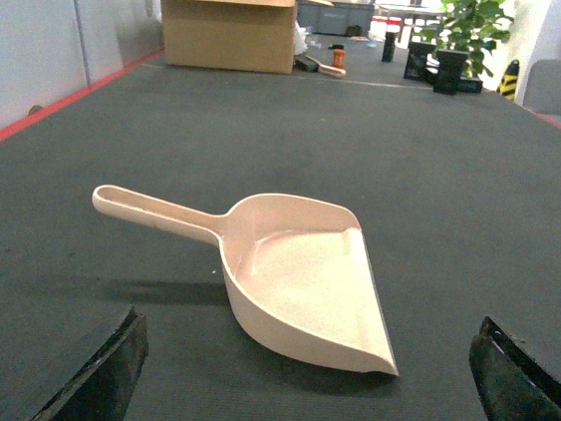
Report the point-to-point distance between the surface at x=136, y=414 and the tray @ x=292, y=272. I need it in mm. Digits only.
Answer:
207
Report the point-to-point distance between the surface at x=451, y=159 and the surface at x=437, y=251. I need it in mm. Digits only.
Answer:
371
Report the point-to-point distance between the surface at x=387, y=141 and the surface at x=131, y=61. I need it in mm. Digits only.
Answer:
1006
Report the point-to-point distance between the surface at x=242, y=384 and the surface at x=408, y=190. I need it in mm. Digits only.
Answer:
455
